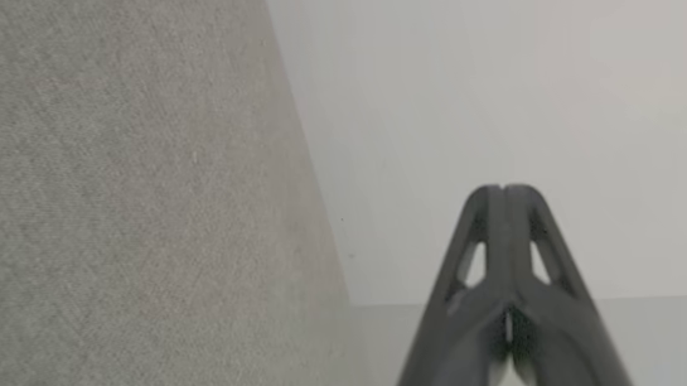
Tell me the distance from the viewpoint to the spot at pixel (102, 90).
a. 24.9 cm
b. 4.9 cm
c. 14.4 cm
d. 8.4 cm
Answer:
a. 24.9 cm
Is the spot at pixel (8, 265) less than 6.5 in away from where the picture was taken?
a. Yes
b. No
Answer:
b. No
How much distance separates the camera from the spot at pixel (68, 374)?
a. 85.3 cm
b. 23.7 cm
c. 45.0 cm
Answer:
b. 23.7 cm
